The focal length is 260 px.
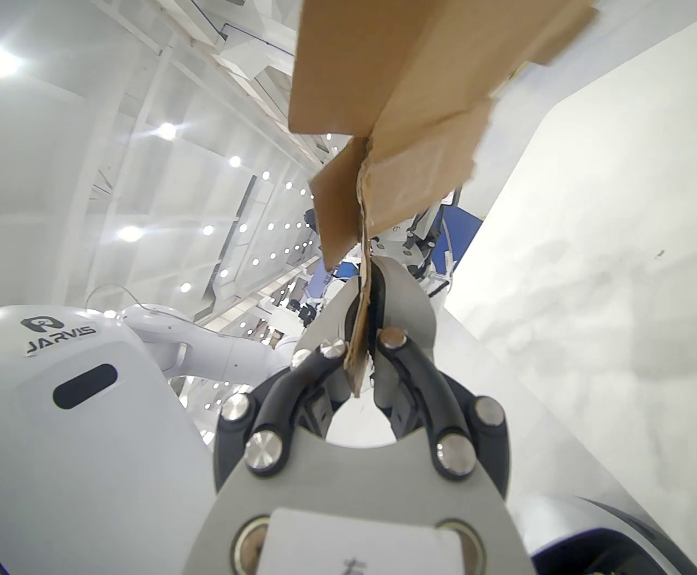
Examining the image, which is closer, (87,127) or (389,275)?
(389,275)

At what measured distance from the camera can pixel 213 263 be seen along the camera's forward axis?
6423mm

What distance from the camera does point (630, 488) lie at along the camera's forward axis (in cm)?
18.7

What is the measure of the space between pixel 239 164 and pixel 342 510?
703.4cm

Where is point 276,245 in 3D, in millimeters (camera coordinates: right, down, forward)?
(-2368, -899, 7931)

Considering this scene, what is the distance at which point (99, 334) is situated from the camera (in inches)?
11.10

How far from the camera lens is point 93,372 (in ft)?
0.82

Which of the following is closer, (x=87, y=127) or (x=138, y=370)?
(x=138, y=370)

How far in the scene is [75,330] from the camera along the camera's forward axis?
259 mm

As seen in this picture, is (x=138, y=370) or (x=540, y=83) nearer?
(x=138, y=370)

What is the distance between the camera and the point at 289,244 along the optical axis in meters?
7.99

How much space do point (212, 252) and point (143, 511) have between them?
7.01 m

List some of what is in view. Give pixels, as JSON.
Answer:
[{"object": "carton", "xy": [413, 81]}]

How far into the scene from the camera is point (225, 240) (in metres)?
6.67

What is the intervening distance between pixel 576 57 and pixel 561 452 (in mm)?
3467

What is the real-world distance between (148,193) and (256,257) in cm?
353.4

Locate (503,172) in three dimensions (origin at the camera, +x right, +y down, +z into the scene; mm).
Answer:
(1492, -1028, 2612)

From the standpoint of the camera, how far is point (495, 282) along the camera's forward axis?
20.75 inches
